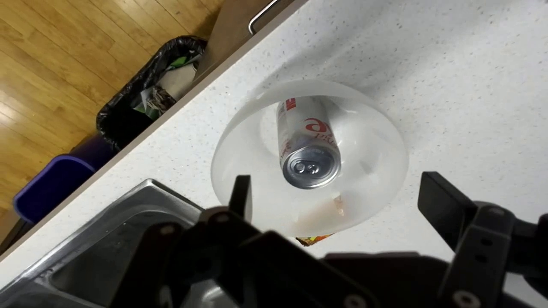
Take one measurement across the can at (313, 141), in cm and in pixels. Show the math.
True span ≈ 5.3 cm
Edge pixels: (278, 147), (334, 138)
Span in the image = √((334 - 278)² + (147 - 138)²) = 57 px
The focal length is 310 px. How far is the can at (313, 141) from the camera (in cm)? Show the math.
Distance from the camera = focal length × true span / span in the image = 310 × 5.3 / 57 = 28.8 cm
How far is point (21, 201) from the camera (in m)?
1.003
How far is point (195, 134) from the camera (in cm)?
38.6
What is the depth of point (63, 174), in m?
0.983
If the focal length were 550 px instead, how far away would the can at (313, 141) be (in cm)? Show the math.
Distance from the camera = focal length × true span / span in the image = 550 × 5.3 / 57 = 51.1 cm
